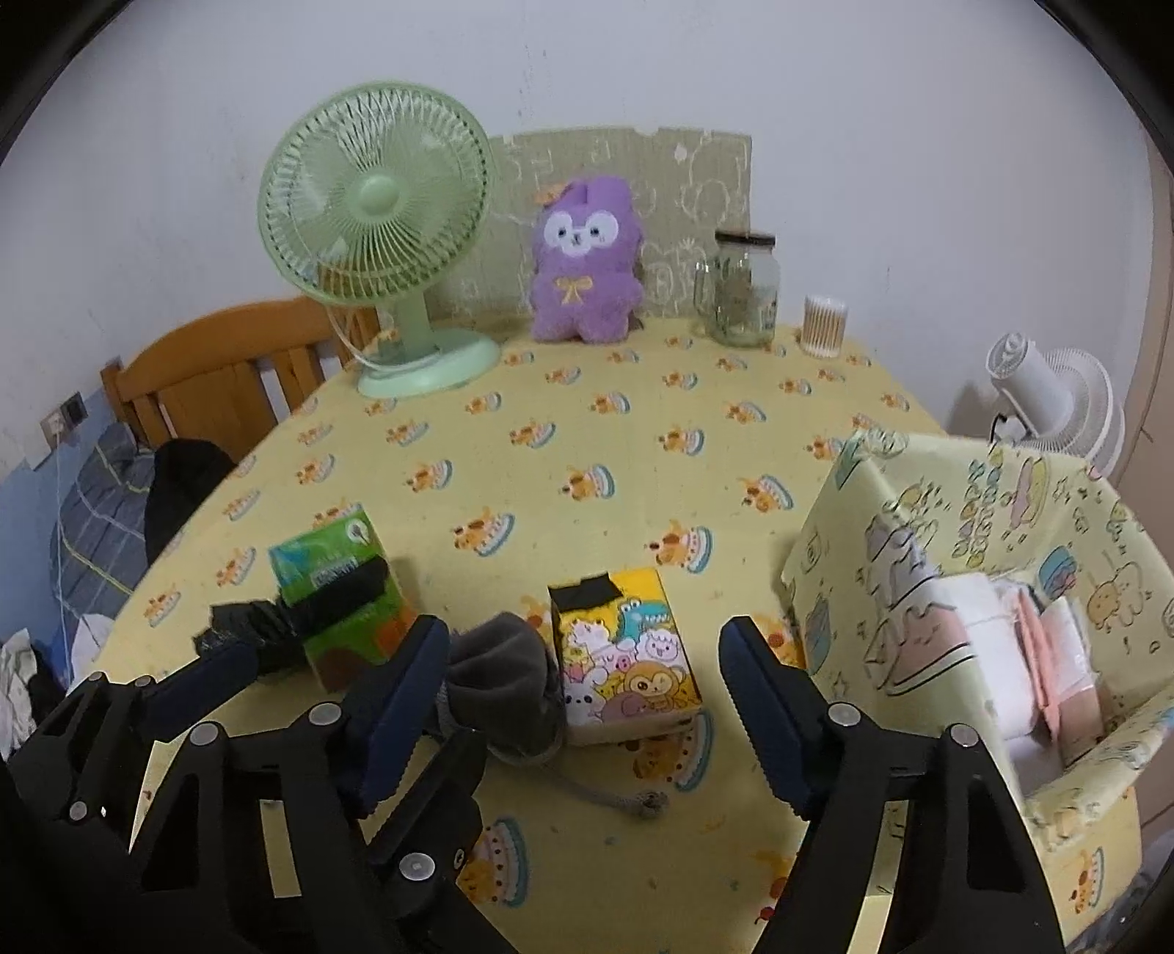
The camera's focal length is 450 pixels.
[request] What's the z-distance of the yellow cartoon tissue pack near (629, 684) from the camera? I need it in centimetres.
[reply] 16.0
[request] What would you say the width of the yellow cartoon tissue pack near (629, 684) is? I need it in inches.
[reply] 2.0
